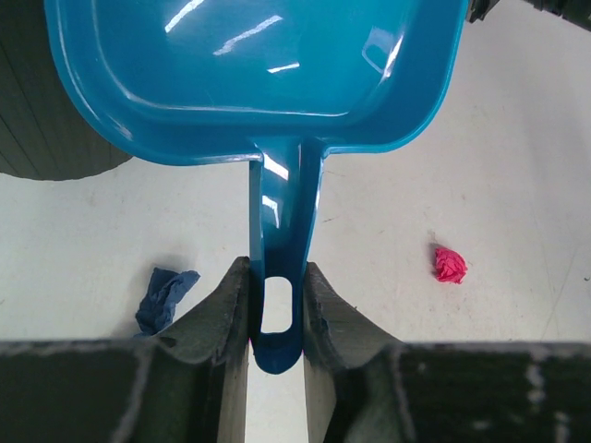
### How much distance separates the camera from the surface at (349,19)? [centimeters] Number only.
13.3

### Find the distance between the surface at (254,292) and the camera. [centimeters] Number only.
11.7

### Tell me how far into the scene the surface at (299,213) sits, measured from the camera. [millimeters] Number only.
126

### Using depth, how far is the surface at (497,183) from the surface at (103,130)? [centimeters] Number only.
48.1

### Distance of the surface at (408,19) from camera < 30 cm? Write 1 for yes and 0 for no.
1

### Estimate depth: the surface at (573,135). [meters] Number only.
0.571

